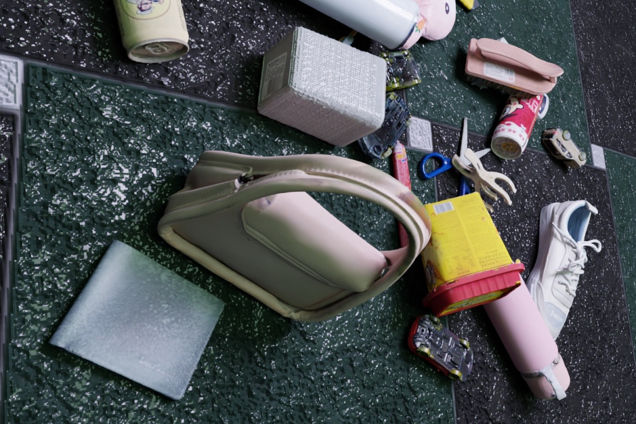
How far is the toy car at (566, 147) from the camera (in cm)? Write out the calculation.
Edge pixels: (549, 128), (578, 167)
Physical size ≈ 8.5 cm
Size in pixels = √((578 - 549)² + (167 - 128)²) = 49 px
Focal length ≈ 620 px
Distance from the camera = focal length · physical size / size in pixels = 620 · 8.5 / 49 = 107.6 cm
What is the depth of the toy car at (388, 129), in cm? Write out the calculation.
Edge pixels: (404, 100), (368, 156)
Physical size ≈ 8.3 cm
Size in pixels = √((404 - 368)² + (156 - 100)²) = 67 px
Distance from the camera = focal length · physical size / size in pixels = 620 · 8.3 / 67 = 76.8 cm
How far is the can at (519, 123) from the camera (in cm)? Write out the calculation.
Edge pixels: (537, 95), (502, 158)
Physical size ≈ 11.4 cm
Size in pixels = √((537 - 502)² + (158 - 95)²) = 72 px
Distance from the camera = focal length · physical size / size in pixels = 620 · 11.4 / 72 = 98.2 cm
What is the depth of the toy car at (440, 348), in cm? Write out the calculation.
Edge pixels: (411, 325), (472, 367)
Physical size ≈ 9.1 cm
Size in pixels = √((472 - 411)² + (367 - 325)²) = 74 px
Distance from the camera = focal length · physical size / size in pixels = 620 · 9.1 / 74 = 76.2 cm
